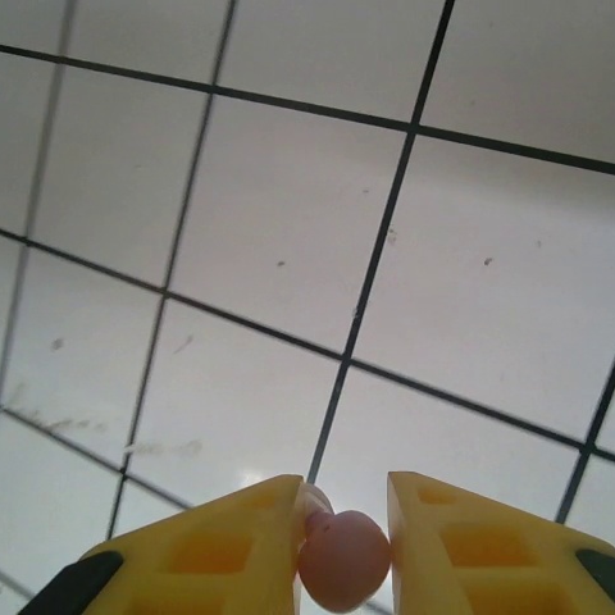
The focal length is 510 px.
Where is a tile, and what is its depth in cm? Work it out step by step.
Position in the image: (291, 191)
Endpoints: (252, 317), (310, 115)
Apparent size = √((310 - 252)² + (317 - 115)²) = 210 px
Physical size ≈ 9.3 cm
Distance from the camera = focal length · physical size / apparent size = 510 · 9.3 / 210 = 22.6 cm
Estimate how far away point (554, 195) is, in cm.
18.8
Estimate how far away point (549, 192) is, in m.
0.188
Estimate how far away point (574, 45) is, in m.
0.183
